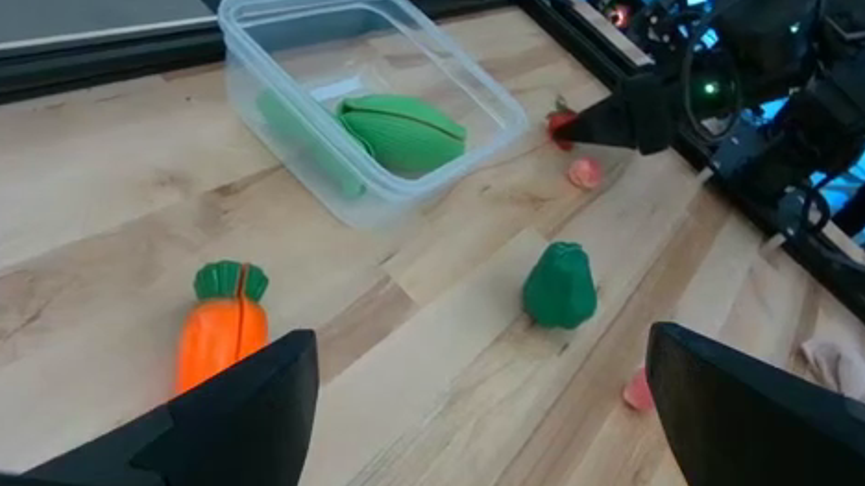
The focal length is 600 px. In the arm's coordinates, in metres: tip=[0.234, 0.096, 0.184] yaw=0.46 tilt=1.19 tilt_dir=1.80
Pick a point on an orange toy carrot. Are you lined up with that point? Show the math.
Orange toy carrot: pixel (224, 333)
Where the gripper would land if lowered straight down: below the image
Offset right in the image ≈ -0.028 m
Offset up in the image ≈ 0.093 m
Image right, in the arm's axes = (cos(yaw), sin(yaw)) = (cos(0.46), sin(0.46)) = (0.896, 0.444)
Image up, in the arm's axes = (-sin(yaw), cos(yaw)) = (-0.444, 0.896)
Move = offset right · image right + offset up · image up = -0.028 · (0.896, 0.444) + 0.093 · (-0.444, 0.896) = (-0.066, 0.071) m
Goal = tip + move = (0.234, 0.096) + (-0.066, 0.071) = (0.168, 0.167) m
Length of the move = √((-0.066)² + 0.071²) = 0.097 m
Lined up (within 0.02 m)? 0.097 ≥ 0.02, so no
